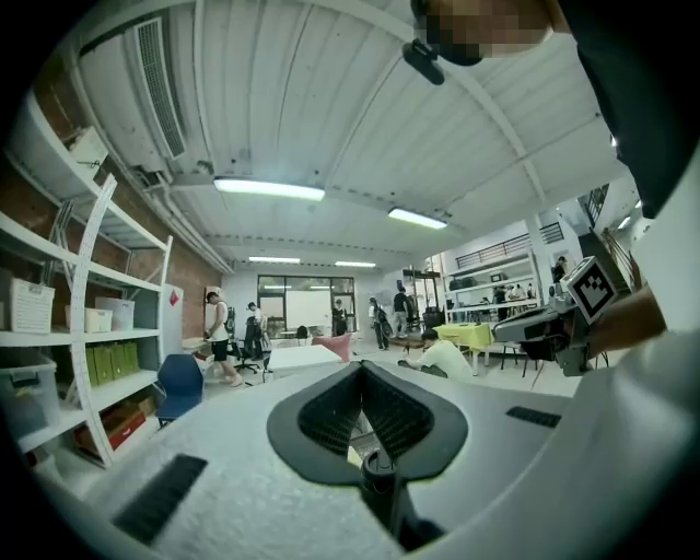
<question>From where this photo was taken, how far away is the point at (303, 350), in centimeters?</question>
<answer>Around 171.2 cm.</answer>
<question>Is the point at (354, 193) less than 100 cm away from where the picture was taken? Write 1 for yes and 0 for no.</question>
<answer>0</answer>
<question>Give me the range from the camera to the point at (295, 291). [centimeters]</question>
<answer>About 494.5 cm from the camera.</answer>
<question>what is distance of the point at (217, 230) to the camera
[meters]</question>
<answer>Somewhere near 2.687 m.</answer>
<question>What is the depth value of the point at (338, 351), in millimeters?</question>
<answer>I'd say 2357 mm.</answer>
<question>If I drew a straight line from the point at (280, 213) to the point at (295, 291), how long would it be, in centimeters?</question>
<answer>I'd say 285.1 cm.</answer>
